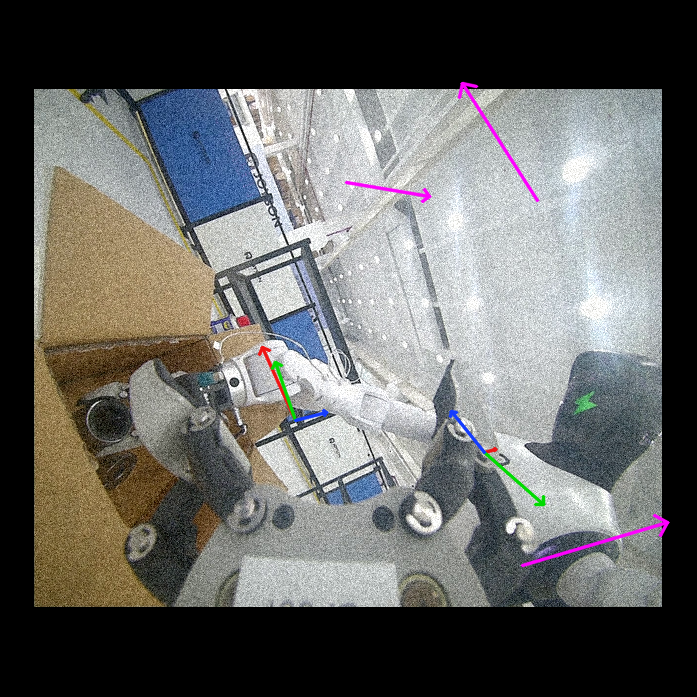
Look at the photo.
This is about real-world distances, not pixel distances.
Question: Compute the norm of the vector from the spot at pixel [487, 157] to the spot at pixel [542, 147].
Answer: 105 cm

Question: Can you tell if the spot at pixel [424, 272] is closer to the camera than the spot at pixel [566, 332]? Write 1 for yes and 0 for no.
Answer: 0

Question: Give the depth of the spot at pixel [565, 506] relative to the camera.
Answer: 34 cm

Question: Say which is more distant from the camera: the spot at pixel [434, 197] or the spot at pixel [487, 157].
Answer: The spot at pixel [434, 197]

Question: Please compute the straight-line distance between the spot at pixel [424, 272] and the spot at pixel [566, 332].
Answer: 346 cm

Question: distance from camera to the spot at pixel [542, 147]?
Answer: 303 cm

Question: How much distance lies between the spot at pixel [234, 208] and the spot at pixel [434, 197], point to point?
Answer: 481 cm

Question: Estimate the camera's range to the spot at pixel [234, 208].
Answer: 265 cm

